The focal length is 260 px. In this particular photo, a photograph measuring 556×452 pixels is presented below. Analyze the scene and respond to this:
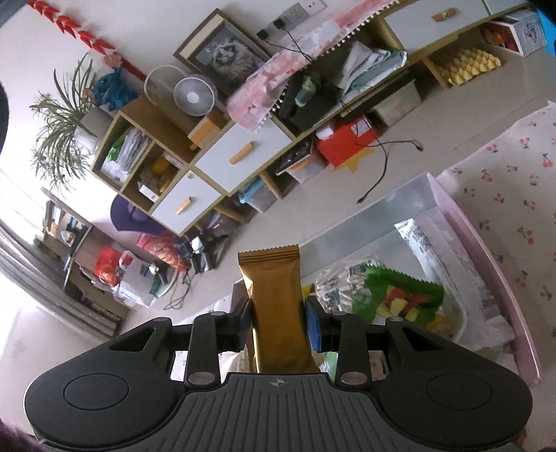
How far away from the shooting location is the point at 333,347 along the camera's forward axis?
0.09 meters

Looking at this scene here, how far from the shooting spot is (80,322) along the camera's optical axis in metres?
1.80

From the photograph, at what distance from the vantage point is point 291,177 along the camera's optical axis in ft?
3.81

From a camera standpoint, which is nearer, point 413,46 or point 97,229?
point 413,46

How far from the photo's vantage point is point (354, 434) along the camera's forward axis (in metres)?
0.04

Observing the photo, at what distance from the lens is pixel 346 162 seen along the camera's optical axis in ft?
3.15

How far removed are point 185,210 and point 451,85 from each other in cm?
129.5

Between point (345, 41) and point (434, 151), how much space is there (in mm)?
497

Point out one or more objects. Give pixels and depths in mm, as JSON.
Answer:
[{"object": "green packet", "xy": [399, 295], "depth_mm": 135}, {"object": "gold packet", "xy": [278, 303], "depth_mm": 120}]

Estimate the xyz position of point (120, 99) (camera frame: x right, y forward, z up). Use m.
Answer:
(-0.728, 0.899, 0.643)

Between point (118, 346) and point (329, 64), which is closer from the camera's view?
point (118, 346)

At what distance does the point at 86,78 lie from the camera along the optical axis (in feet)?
2.80

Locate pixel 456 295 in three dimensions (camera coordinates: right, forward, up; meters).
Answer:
(0.112, 0.134, -0.035)

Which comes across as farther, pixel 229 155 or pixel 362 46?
pixel 229 155

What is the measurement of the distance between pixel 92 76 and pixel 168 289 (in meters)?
1.37

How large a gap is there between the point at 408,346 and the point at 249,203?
114.1 centimetres

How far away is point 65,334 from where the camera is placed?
1.71 meters

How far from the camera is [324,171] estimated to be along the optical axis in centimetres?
102.6
